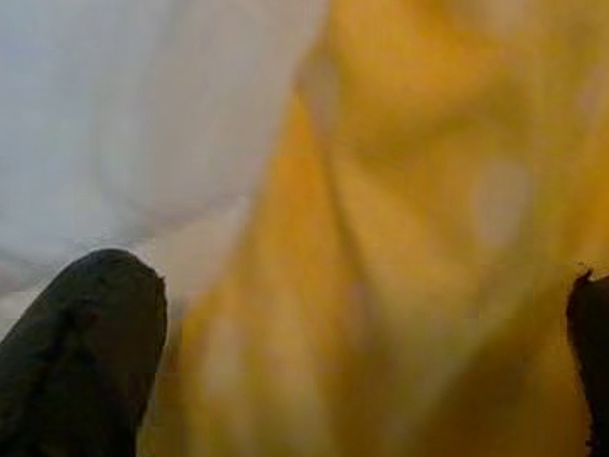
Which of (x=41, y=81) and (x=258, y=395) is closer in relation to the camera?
(x=258, y=395)

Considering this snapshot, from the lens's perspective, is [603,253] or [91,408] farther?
[603,253]

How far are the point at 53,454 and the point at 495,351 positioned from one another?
0.199 feet

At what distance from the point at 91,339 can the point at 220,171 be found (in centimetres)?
5.4

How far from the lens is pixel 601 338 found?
87mm

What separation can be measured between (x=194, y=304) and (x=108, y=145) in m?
0.04

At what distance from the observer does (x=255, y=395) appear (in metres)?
0.11

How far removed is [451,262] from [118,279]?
4.8 cm

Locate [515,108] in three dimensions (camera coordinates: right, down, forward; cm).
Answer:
(3.0, -1.7, 9.6)

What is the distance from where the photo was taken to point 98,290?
8.7 centimetres

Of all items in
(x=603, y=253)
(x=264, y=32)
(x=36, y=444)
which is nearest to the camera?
(x=36, y=444)

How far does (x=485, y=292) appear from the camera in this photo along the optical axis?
0.10 metres

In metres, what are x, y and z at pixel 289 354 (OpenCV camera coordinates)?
(-0.002, 0.020, 0.107)

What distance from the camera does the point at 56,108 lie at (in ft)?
0.44

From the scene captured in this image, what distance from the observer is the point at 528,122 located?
96 millimetres

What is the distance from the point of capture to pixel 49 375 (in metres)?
0.07

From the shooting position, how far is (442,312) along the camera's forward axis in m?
0.10

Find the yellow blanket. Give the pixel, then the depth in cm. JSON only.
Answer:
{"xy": [503, 171], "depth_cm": 9.7}
